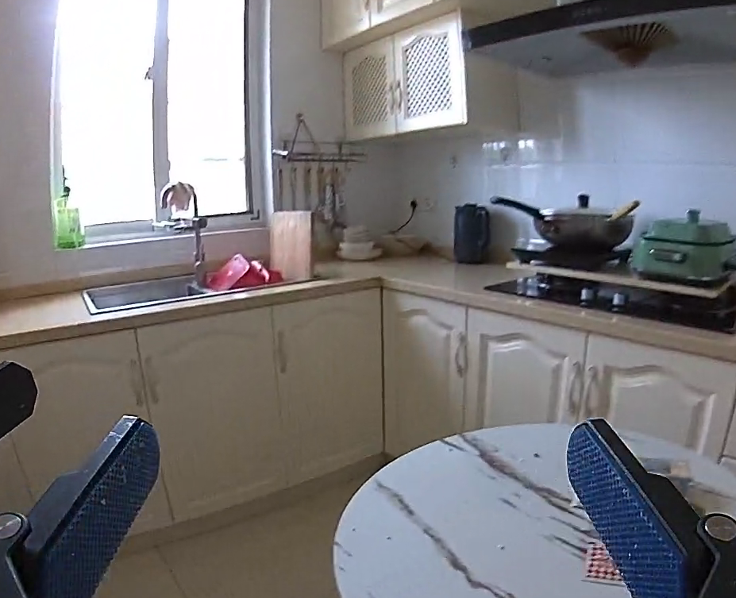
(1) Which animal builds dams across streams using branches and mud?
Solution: The beaver
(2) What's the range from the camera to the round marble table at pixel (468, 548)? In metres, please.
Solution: Roughly 0.5 m
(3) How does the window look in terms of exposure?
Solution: The window is overexposed, so the view outside is washed out to white.
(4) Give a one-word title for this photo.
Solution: Kitchen
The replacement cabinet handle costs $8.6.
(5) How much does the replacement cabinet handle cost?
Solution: The replacement cabinet handle costs $8.6.
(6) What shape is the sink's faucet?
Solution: The faucet rises up and curves over at the top.
